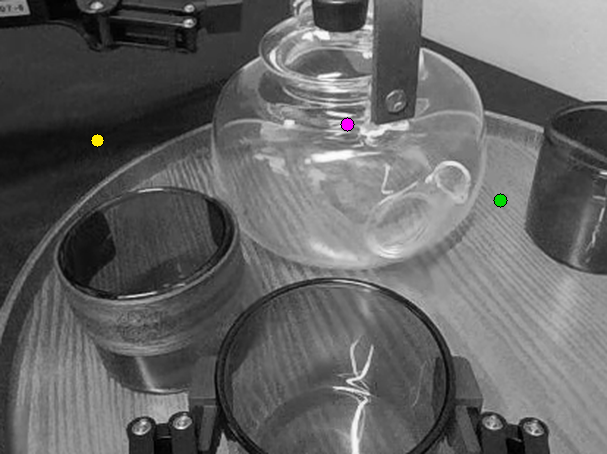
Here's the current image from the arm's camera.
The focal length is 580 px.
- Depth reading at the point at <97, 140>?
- approx. 421 mm
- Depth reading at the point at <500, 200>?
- approx. 326 mm
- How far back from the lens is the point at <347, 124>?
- approx. 252 mm
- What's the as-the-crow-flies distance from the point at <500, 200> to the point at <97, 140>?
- approx. 283 mm
